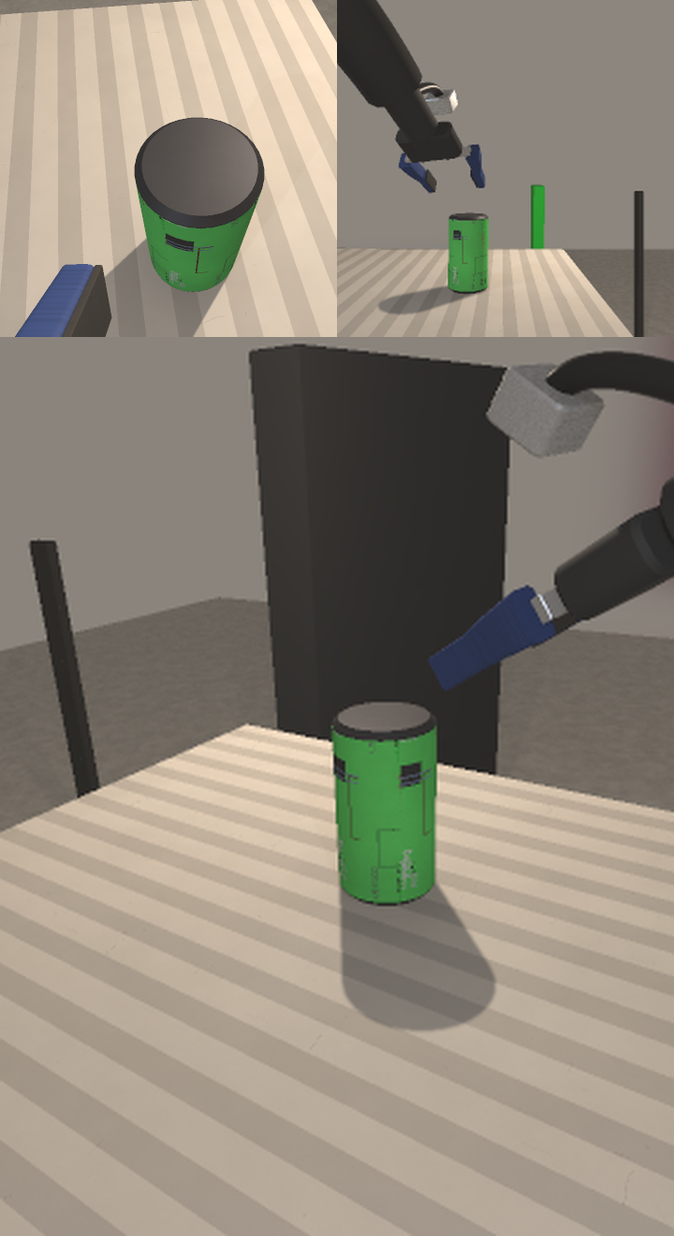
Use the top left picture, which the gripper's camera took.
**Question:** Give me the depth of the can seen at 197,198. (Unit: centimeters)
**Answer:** About 17.5 centimeters.

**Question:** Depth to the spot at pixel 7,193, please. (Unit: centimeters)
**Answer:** About 32.1 centimeters.

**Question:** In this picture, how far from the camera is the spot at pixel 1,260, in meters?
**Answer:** About 0.290 meters.

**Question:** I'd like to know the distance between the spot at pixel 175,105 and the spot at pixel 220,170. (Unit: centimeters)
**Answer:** About 19.7 centimeters.

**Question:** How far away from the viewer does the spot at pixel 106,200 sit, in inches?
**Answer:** About 12.4 inches.

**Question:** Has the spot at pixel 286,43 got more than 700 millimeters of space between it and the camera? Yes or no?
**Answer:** No.

